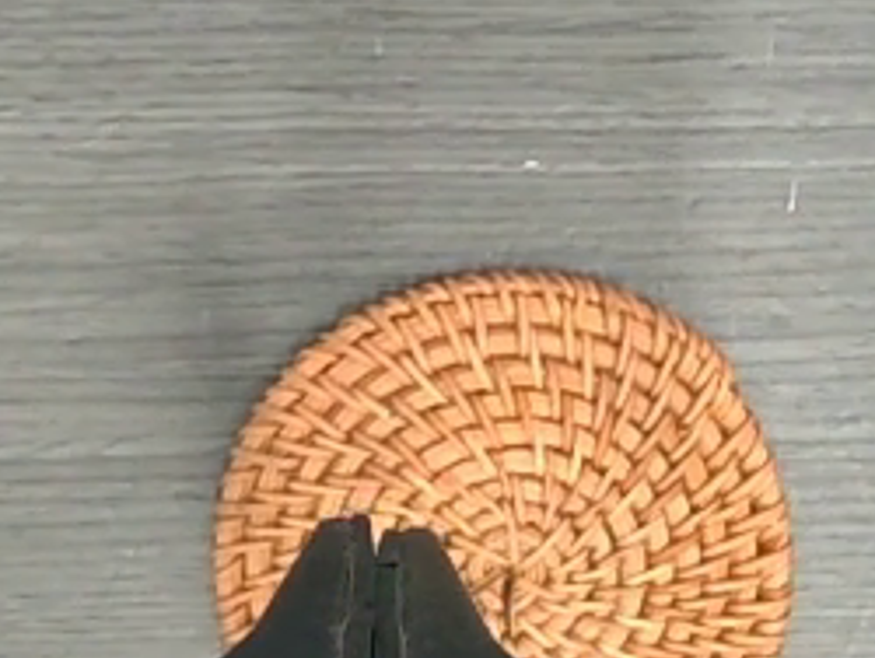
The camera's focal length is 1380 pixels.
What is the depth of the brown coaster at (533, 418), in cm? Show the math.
True size ≈ 9.3 cm
Opposite edges: (254, 416), (788, 572)
Size in the image = √((788 − 254)² + (572 − 416)²) = 556 px
Distance from the camera = focal length × true size / size in the image = 1380 × 9.3 / 556 = 23.1 cm
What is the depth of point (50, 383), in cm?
22.7
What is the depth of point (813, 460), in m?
0.232
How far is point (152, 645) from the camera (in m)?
0.235
